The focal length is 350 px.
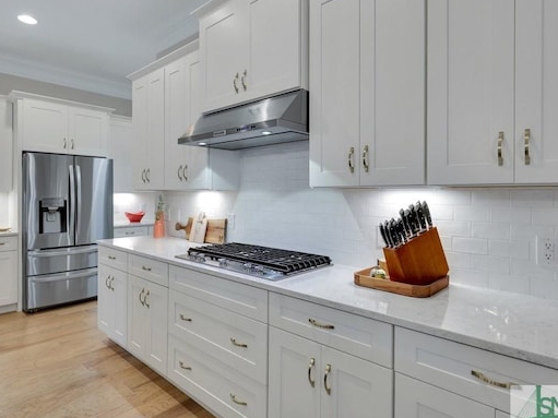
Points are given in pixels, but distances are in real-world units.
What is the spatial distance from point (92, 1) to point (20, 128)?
6.11 ft

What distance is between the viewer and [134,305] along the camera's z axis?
8.92 feet

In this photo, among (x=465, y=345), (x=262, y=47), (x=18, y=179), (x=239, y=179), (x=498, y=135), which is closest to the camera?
(x=465, y=345)

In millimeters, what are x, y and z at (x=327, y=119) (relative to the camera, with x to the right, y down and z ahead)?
(256, -481, 1845)

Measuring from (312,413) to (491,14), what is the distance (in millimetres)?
1796

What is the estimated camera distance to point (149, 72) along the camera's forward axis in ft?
10.5

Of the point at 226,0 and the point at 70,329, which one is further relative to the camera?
the point at 70,329

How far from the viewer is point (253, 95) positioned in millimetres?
2125

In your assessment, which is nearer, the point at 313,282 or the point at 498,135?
the point at 498,135

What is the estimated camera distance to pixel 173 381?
236 cm

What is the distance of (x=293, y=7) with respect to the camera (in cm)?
191

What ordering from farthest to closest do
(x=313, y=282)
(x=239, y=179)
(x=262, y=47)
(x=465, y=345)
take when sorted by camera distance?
(x=239, y=179)
(x=262, y=47)
(x=313, y=282)
(x=465, y=345)

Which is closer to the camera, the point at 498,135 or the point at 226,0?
the point at 498,135

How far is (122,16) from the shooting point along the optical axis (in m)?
3.33

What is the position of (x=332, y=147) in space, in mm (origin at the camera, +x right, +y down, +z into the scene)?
(282, -325, 1826)

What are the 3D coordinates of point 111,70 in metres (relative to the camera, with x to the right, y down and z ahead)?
(-2.36, -1.96, 4.78)

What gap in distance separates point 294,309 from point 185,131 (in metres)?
1.80

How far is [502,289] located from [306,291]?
2.92ft

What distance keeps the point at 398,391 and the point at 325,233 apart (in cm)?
108

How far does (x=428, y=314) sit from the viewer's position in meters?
1.30

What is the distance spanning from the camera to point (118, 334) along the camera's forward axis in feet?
9.61

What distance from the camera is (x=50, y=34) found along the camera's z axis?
3.65m

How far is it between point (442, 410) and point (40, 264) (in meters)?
4.45
